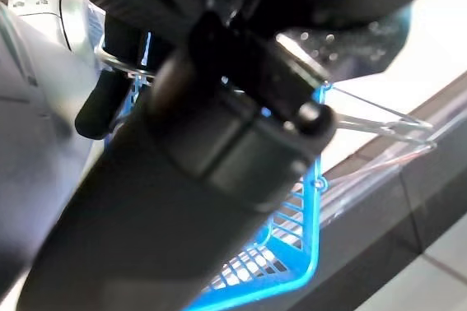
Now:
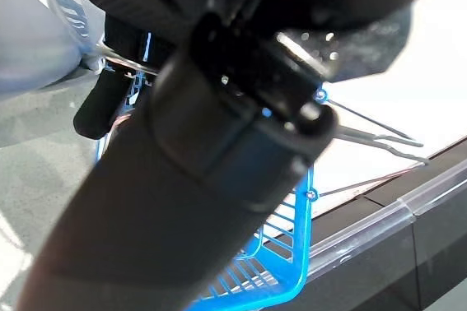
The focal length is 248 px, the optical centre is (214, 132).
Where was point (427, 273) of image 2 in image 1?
[422, 216]
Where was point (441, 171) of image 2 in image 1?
[427, 119]
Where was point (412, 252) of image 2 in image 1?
[404, 199]
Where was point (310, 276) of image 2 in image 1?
hidden
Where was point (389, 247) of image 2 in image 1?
[380, 197]
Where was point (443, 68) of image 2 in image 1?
[418, 18]
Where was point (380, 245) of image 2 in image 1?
[371, 197]
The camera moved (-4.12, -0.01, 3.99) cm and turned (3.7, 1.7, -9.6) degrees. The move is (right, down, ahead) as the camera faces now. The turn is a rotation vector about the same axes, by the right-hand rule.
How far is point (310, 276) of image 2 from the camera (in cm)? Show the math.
In image 1: hidden, so can't triangulate
Estimated depth ≈ 47.8 cm
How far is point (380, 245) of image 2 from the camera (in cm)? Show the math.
In image 1: (371, 197)
Lens distortion: small
Without the rotation = (371, 197) rotated by (-3.7, -1.7, 9.6) degrees = (350, 238)
Parallax in x = 350 - 380 = -30 px
Pixels from centre = 350 - 214 = 136 px
Depth = (focal length * move right - pixels from centre * move ahead) / parallax = (248 * (-4.12) - 136 * 3.99) / (-30) = (-1021.76 - 542.64) / (-30) = -1564.4 / (-30) = 52.1 cm
